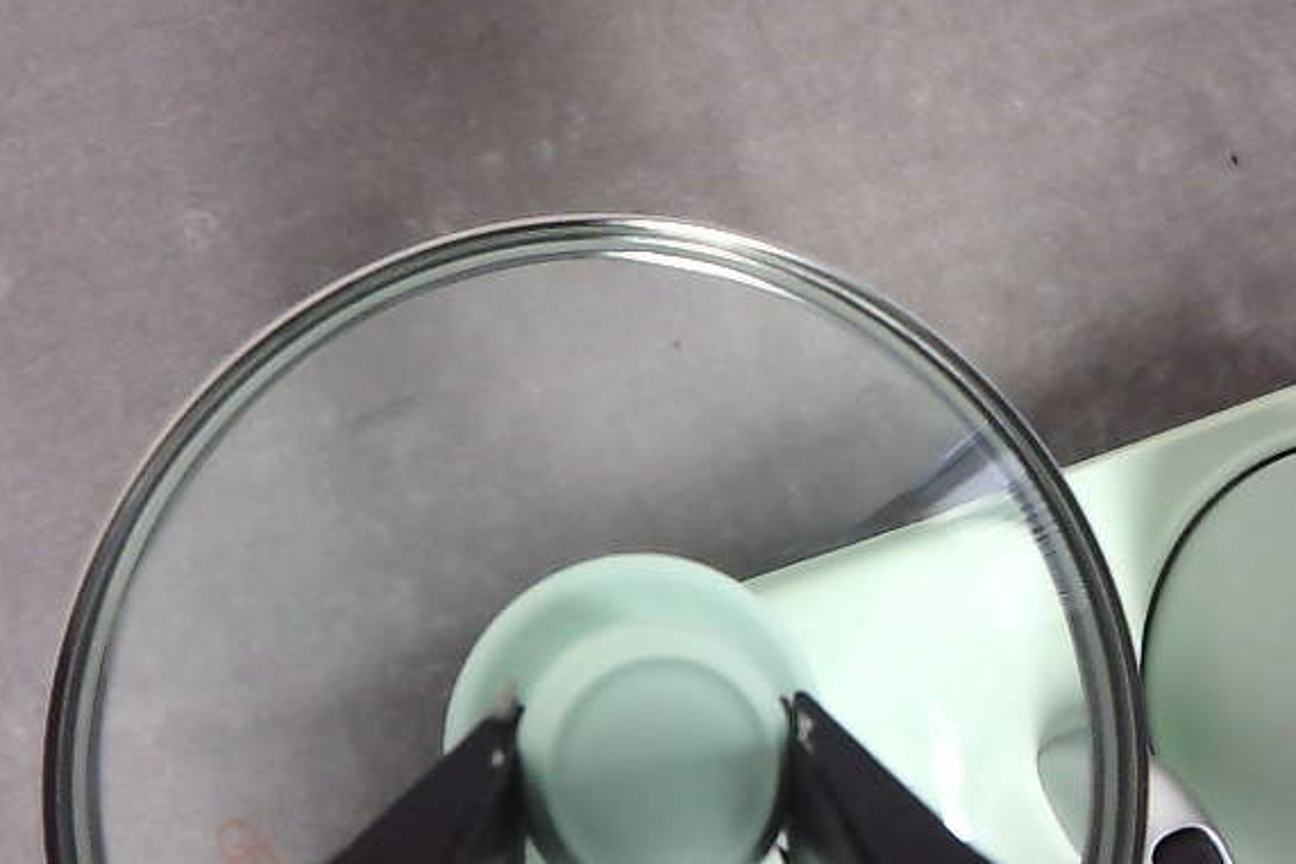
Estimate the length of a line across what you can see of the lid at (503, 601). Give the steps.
Actual size ≈ 14.3 cm
Endpoints: (66, 632), (1098, 560)
Size in pixels = √((1098 − 66)² + (632 − 560)²) = 1035 px
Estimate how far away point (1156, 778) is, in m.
0.236
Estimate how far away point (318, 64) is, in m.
0.360
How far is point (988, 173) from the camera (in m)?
0.380
